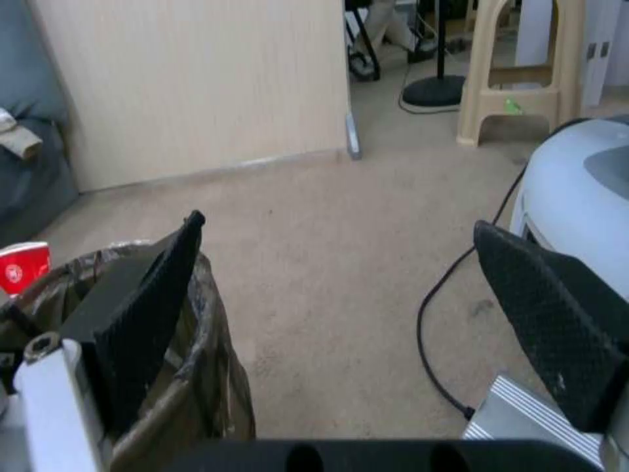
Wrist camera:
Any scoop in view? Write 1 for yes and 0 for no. 0
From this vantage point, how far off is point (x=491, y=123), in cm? 131.2
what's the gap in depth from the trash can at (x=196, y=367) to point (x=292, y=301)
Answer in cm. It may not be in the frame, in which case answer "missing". 45.7
